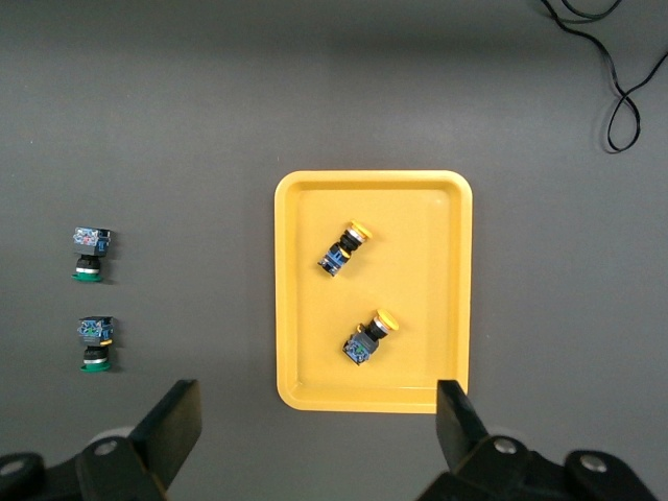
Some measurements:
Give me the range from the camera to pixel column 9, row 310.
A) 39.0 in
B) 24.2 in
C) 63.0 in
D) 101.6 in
B
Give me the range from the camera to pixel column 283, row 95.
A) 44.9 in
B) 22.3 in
B
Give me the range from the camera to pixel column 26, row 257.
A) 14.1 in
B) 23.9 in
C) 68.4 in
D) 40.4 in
B
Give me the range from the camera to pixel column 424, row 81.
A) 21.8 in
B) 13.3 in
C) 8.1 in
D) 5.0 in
A
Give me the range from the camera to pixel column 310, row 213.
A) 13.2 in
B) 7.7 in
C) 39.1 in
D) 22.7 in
D
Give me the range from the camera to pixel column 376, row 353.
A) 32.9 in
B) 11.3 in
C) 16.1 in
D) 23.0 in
D
